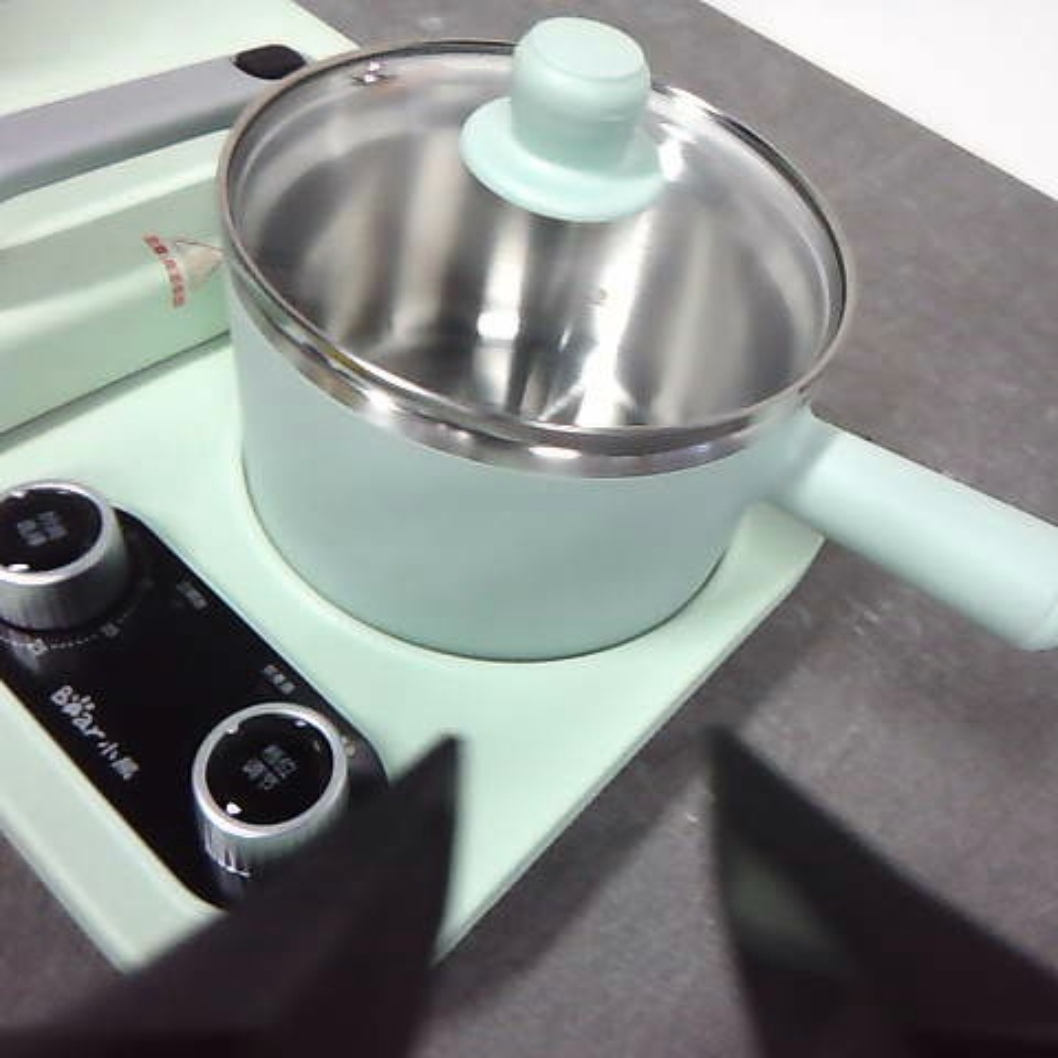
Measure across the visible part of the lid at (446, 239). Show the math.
Actual size: about 14.9 cm
Edges: (220, 180), (832, 341)
Size in pixels = sqrt((832 - 220)^2 + (341 - 180)^2) = 633 px
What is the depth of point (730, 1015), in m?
0.279
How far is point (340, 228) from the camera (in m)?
0.257
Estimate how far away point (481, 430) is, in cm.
20.5
